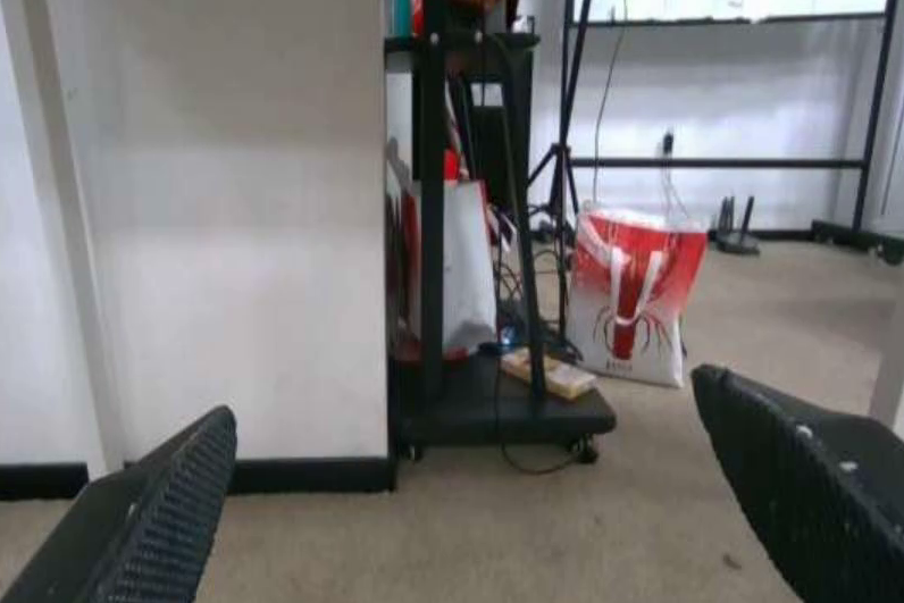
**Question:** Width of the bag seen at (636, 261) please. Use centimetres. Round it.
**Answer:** roughly 25 cm

